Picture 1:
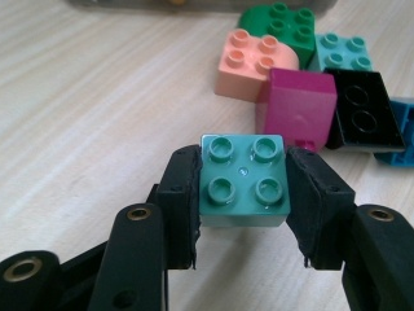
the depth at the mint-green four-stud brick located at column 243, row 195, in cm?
9.3 centimeters from the camera.

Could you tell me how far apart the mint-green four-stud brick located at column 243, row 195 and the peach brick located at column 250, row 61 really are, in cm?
~8.6 centimeters

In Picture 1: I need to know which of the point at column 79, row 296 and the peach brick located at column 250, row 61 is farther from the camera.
I think the peach brick located at column 250, row 61.

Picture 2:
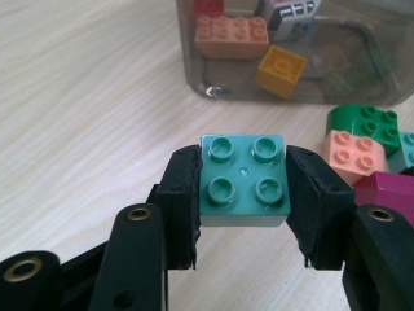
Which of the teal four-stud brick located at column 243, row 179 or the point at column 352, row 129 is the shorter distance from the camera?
The nearer one is the teal four-stud brick located at column 243, row 179.

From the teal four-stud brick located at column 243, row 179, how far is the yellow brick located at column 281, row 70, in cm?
Approximately 12.8 centimeters.

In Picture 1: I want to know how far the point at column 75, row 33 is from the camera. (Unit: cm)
Depth: 17.7 centimeters.

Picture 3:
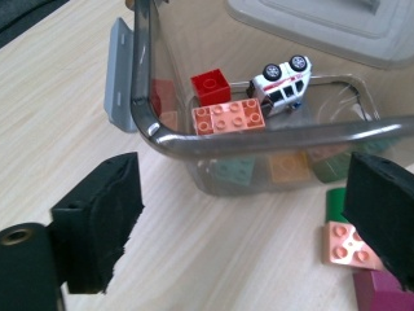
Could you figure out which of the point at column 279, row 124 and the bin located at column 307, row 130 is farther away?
The point at column 279, row 124, I'd say.

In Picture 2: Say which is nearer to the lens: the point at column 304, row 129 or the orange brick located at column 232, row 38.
The orange brick located at column 232, row 38, it seems.

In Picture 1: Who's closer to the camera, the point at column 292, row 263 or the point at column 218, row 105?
the point at column 292, row 263

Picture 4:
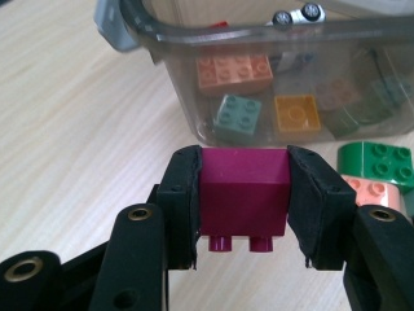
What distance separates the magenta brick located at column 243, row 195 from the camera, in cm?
It's about 9.3 centimeters away.

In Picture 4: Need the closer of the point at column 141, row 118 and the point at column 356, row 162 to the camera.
The point at column 356, row 162 is closer to the camera.

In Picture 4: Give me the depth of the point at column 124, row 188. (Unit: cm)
I'd say 22.9 centimeters.

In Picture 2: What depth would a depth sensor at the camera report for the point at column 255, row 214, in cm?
9.4 centimeters, roughly.

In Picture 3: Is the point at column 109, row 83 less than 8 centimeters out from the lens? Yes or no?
no

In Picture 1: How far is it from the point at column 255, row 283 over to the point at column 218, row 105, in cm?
Approximately 9.3 centimeters.

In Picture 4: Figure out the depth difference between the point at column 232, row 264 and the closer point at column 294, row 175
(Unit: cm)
Depth difference is 10.4 centimeters.

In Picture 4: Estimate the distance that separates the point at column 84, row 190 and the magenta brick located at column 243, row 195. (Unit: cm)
About 17.7 centimeters apart.

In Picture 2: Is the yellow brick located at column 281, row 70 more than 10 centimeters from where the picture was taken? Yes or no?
yes

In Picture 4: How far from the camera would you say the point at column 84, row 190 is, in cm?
It's about 23.0 centimeters away.

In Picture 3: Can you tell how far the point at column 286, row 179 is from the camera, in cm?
Approximately 22.6 centimeters.

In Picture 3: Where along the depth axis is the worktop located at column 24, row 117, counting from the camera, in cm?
Somewhere near 31.2 centimeters.

